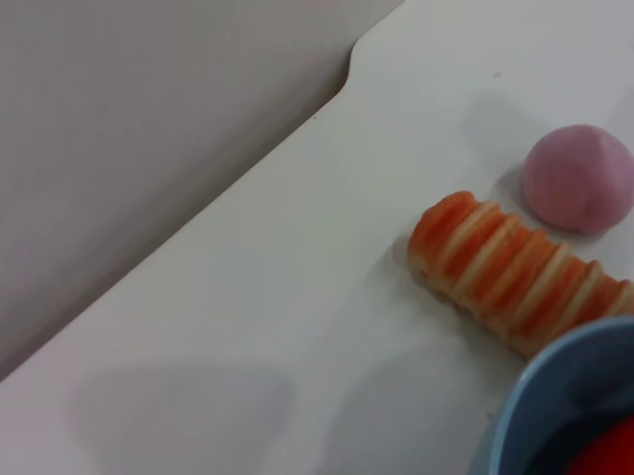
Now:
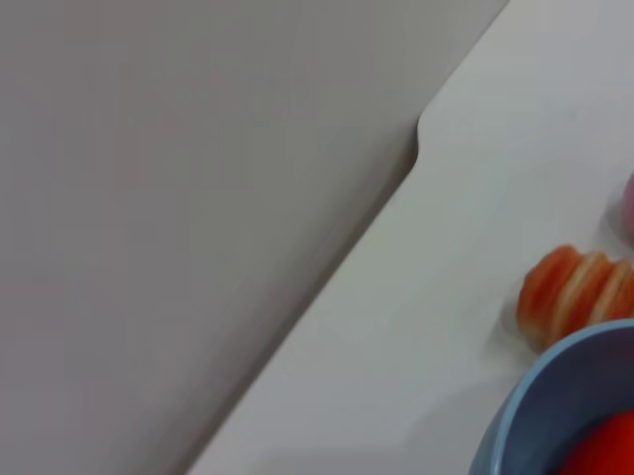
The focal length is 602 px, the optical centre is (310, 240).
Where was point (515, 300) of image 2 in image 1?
[409, 235]
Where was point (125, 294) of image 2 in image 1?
[15, 141]
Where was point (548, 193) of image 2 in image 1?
[459, 144]
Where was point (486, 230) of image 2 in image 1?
[396, 166]
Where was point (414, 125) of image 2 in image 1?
[349, 50]
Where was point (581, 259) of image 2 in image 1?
[477, 206]
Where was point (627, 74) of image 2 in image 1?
[553, 50]
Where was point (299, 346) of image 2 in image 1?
[192, 242]
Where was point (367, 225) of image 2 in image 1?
[281, 140]
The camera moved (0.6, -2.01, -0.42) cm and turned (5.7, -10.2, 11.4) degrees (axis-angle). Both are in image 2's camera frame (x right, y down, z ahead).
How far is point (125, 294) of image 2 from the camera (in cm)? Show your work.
Same point in image 1: (15, 141)
Lens distortion: small
With the camera's turn undone = (15, 141) rotated by (-5.7, 10.2, -11.4) degrees = (133, 252)
Shift in y = 252 − 294 = -42 px
Pixels from centre = 252 − 240 = 12 px
Depth = (focal length × move down − pixels from centre × move ahead) / shift = (602 × (-2.01) − 12 × (-0.42)) / (-42) = (-1210.02 − (-5.04)) / (-42) = -1204.98 / (-42) = 28.7 cm
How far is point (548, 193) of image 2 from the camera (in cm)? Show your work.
Same point in image 1: (459, 144)
Lens distortion: small
With the camera's turn undone = (459, 144) rotated by (-5.7, 10.2, -11.4) degrees = (558, 161)
Shift in y = 161 − 193 = -32 px
Pixels from centre = 161 − 240 = -79 px
Depth = (focal length × move down − pixels from centre × move ahead) / shift = (602 × (-2.01) − (-79) × (-0.42)) / (-32) = (-1210.02 − 33.18) / (-32) = -1243.2 / (-32) = 38.9 cm
